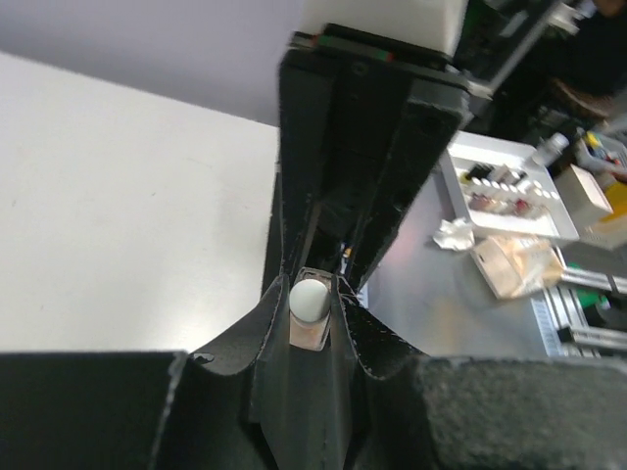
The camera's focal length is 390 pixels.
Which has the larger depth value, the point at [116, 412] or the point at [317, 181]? The point at [317, 181].
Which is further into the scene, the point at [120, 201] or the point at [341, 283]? The point at [120, 201].
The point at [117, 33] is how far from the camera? 65.3 cm.
